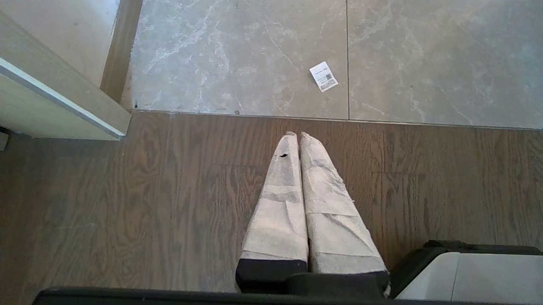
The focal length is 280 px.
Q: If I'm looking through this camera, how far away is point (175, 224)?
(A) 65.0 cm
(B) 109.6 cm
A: A
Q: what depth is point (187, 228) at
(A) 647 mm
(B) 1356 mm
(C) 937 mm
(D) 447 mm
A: A
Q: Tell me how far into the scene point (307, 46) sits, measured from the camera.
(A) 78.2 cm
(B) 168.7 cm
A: A
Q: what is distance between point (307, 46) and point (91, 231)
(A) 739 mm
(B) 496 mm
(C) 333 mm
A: A
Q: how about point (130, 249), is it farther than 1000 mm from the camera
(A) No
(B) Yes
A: A
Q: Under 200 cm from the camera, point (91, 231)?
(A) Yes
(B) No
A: A
